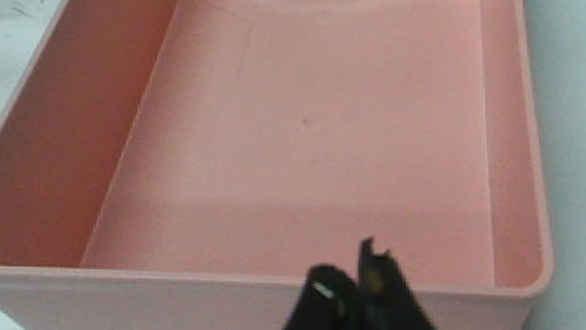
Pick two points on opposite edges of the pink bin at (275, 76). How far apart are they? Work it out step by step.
Actual size ~ 23.4 cm
Edge pixels: (18, 87), (532, 110)
Size in the image = sqrt((532 - 18)**2 + (110 - 87)**2) = 515 px
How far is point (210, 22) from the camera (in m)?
0.512
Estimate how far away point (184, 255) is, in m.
0.389
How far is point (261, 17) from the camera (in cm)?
51.3
